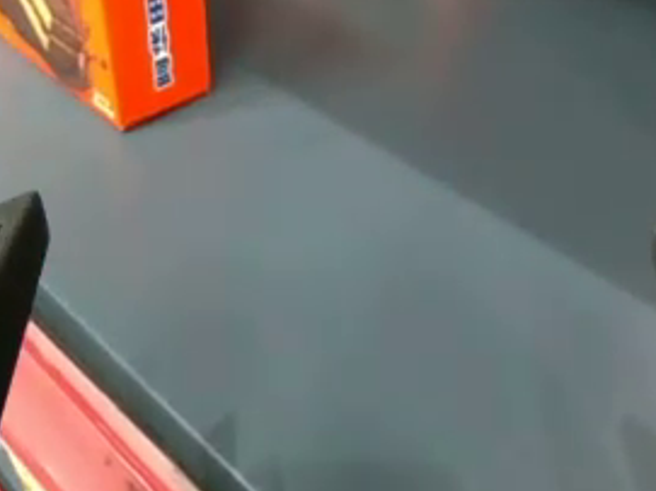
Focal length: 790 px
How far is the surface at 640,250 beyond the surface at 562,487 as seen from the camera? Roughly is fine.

around 2 in

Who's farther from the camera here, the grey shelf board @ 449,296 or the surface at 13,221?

the grey shelf board @ 449,296

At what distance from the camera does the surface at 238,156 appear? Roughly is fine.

around 11 in

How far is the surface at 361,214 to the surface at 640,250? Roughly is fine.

around 3 in

